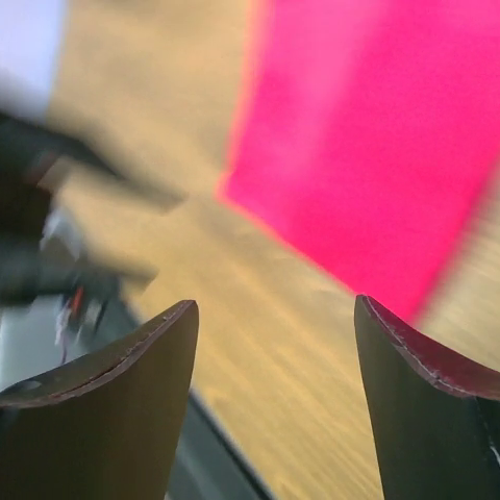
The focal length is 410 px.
Sideways distance, fingertips to the magenta fabric at pixel 385,109?
[1] 69 millimeters right
[2] 69 millimeters left

[1] 69 millimeters right

What's the approach-axis offset to the magenta fabric at pixel 385,109 from the fingertips?
[1] 163 millimeters
[2] 268 millimeters

[1] 163 millimeters

